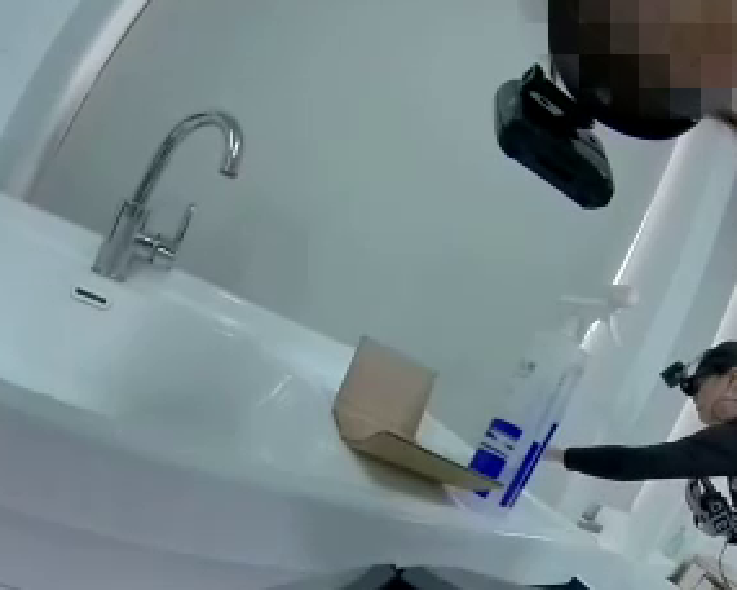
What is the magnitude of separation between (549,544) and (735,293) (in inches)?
91.67

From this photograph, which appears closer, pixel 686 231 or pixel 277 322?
pixel 277 322

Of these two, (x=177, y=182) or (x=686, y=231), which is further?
(x=686, y=231)

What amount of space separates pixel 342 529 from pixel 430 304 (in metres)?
0.832

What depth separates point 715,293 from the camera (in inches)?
61.32

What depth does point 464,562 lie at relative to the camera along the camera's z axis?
8.75 inches

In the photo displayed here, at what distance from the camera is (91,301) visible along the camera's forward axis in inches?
17.95

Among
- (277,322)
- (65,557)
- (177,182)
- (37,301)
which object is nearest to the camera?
(65,557)

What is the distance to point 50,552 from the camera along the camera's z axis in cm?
15.9

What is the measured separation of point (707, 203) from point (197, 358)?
1640mm

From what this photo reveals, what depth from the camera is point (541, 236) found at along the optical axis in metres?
1.097

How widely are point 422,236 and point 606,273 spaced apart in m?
0.740

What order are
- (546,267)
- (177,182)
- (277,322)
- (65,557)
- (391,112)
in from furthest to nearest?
(546,267) → (391,112) → (177,182) → (277,322) → (65,557)

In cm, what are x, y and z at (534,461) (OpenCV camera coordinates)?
(15.4, 15.1, 32.0)

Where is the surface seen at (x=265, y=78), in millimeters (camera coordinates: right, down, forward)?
(-209, -444, 774)

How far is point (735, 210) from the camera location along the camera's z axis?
60.86 inches

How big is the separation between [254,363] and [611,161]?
1.258 metres

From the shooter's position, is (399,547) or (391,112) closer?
(399,547)

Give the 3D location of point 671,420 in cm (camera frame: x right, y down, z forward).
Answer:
(152.8, 56.7, 157.6)

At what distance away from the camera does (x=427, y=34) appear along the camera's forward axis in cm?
88.3

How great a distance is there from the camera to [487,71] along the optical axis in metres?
0.953

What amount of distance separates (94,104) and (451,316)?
0.924 m

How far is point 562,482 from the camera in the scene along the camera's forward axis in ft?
3.633
